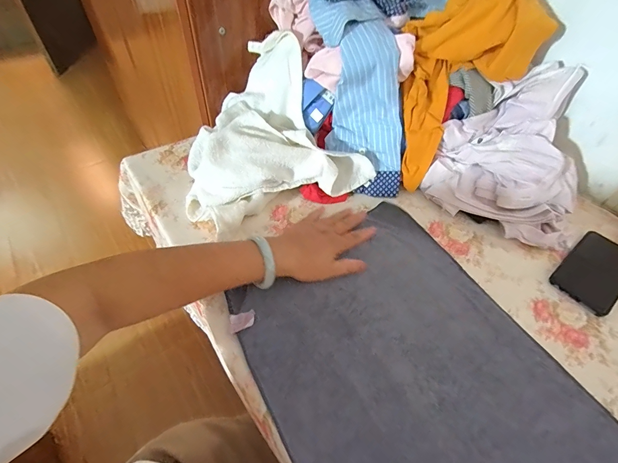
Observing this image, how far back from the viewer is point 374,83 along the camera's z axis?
52.1 centimetres

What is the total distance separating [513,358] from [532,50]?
0.49m

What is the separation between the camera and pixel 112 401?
98.7 cm

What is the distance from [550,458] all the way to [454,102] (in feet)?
1.70

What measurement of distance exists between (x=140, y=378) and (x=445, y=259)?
3.319 feet

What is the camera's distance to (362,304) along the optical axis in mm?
440

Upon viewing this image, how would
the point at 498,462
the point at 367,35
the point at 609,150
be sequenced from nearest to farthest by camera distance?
the point at 498,462, the point at 367,35, the point at 609,150

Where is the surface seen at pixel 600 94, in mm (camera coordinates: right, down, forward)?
(500, -235, 549)

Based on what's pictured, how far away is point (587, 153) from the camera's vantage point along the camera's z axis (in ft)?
1.95

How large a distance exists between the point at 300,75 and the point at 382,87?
144mm

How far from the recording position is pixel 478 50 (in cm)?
53.0

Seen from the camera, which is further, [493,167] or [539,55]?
[539,55]

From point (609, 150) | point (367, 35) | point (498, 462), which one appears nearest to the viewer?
point (498, 462)

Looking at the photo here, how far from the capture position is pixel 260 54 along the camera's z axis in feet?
2.06

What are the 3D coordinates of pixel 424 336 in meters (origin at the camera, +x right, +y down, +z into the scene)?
(0.148, 0.134, 0.409)

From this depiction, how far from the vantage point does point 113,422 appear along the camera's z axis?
97.4cm

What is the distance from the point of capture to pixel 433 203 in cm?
57.5

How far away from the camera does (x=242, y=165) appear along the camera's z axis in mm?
521

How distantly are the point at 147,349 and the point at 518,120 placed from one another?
1178 millimetres

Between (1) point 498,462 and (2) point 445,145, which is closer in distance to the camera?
(1) point 498,462

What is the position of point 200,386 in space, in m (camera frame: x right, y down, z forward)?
(-0.359, 0.512, 1.058)

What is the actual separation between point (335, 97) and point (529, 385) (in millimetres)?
491

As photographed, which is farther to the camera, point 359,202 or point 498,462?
point 359,202
